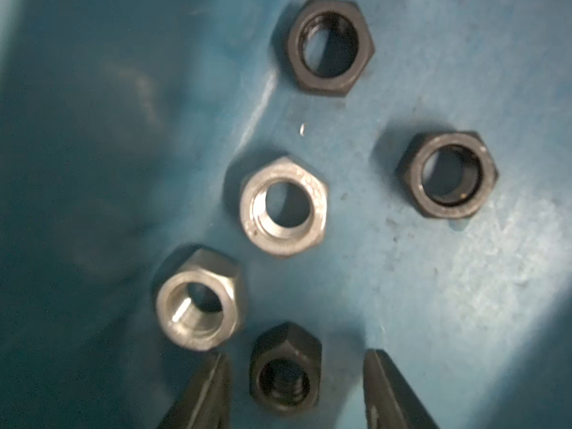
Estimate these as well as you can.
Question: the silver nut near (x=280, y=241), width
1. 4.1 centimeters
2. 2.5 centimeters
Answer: 2

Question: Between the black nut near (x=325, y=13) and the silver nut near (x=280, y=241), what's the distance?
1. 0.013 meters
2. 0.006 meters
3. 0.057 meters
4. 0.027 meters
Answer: 3

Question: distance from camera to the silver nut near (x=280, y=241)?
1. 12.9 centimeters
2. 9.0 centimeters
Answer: 2

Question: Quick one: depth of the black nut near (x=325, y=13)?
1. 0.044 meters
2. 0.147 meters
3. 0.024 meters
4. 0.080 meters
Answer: 4

